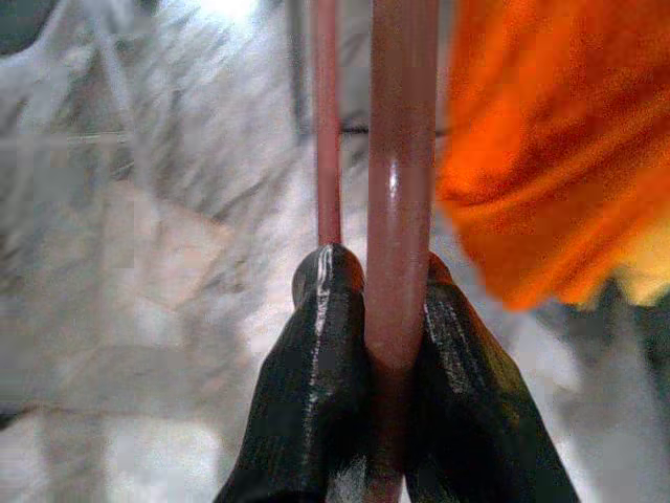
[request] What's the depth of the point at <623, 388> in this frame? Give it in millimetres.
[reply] 837 millimetres
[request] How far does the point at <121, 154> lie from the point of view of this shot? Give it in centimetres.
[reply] 102.1 centimetres
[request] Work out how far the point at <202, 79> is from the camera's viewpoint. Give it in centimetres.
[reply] 114.5 centimetres
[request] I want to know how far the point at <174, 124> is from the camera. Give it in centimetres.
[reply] 106.7 centimetres
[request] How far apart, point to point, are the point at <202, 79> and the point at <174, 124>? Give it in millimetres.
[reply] 171 millimetres
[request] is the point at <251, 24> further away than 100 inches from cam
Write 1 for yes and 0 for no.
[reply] 0
